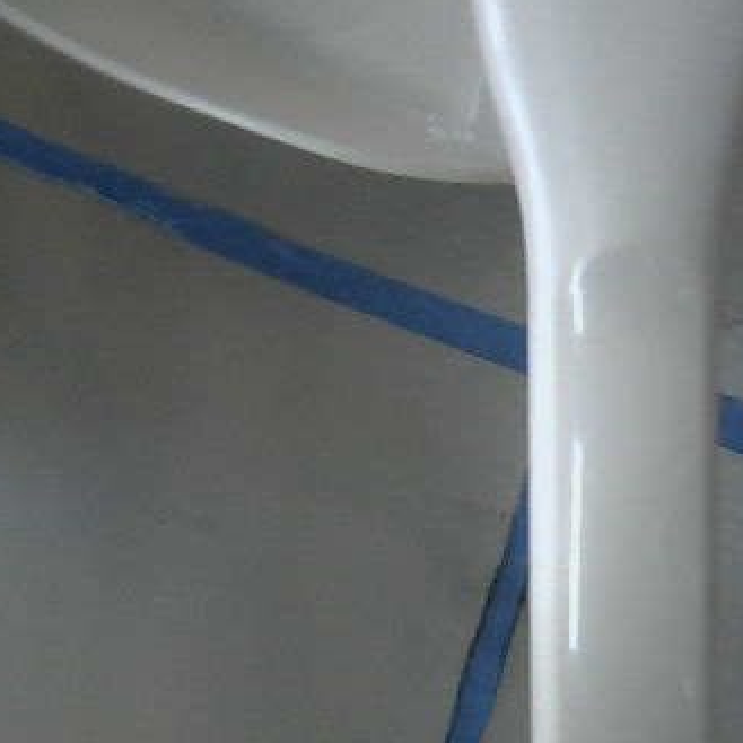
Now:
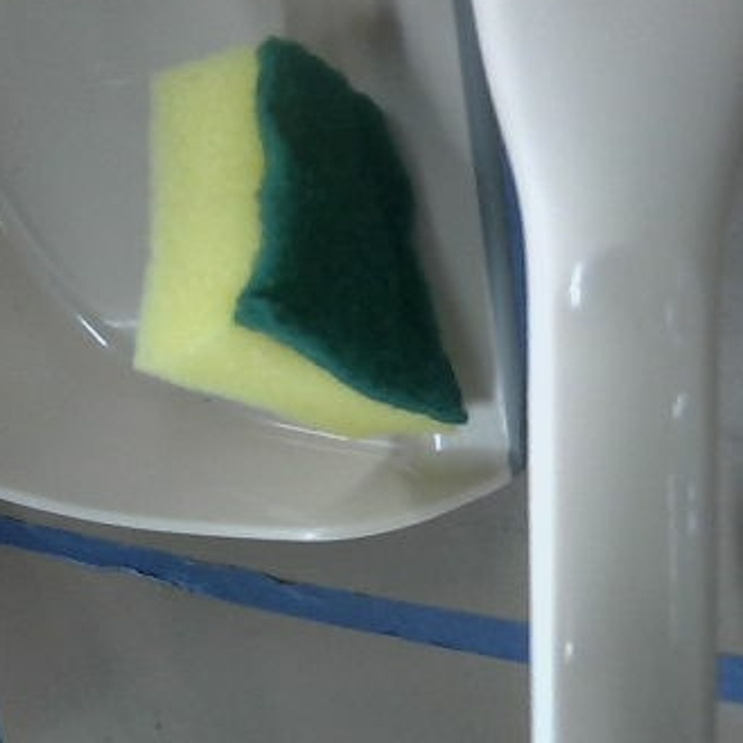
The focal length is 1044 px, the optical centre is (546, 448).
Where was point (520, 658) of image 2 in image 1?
[511, 364]
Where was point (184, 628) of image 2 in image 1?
[130, 265]
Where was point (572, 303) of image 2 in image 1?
moved
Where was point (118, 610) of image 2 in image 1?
[53, 230]
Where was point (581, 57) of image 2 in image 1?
moved
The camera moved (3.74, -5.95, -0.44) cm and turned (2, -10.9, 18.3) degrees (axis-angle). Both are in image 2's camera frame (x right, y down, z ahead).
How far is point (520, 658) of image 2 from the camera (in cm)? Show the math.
In image 1: (511, 364)
Lens distortion: small
Without the rotation = (511, 364) rotated by (-2, 10.9, -18.3) degrees = (688, 383)
Shift in y = 383 - 658 = -275 px
Pixels from centre = 383 - 448 = -65 px
Depth = (focal length * move down - pixels from centre * move ahead) / shift = (1044 * (-5.95) - (-65) * (-0.44)) / (-275) = (-6211.8 - 28.6) / (-275) = -6240.4 / (-275) = 22.7 cm
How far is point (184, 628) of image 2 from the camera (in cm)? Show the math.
In image 1: (130, 265)
Lens distortion: small
Without the rotation = (130, 265) rotated by (-2, 10.9, -18.3) degrees = (317, 412)
Shift in y = 412 - 628 = -216 px
Pixels from centre = 412 - 448 = -36 px
Depth = (focal length * move down - pixels from centre * move ahead) / shift = (1044 * (-5.95) - (-36) * (-0.44)) / (-216) = (-6211.8 - 15.84) / (-216) = -6227.64 / (-216) = 28.8 cm
